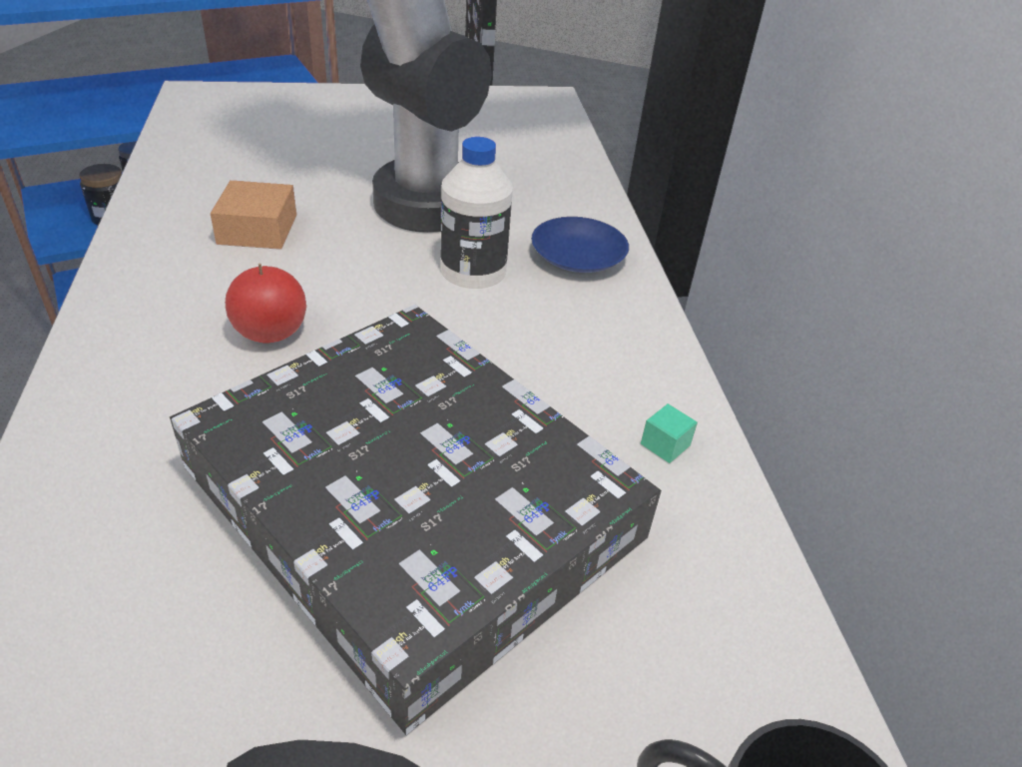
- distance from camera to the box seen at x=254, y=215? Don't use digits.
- Seventy-eight centimetres.
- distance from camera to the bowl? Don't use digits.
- Eighty-four centimetres.
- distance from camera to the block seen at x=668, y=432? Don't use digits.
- Sixty centimetres.
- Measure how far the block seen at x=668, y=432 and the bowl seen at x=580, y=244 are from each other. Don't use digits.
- Thirty centimetres.
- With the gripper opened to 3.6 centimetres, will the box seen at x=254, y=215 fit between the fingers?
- No.
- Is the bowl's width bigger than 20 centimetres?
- No.
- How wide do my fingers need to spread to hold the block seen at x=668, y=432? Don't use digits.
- Four centimetres.
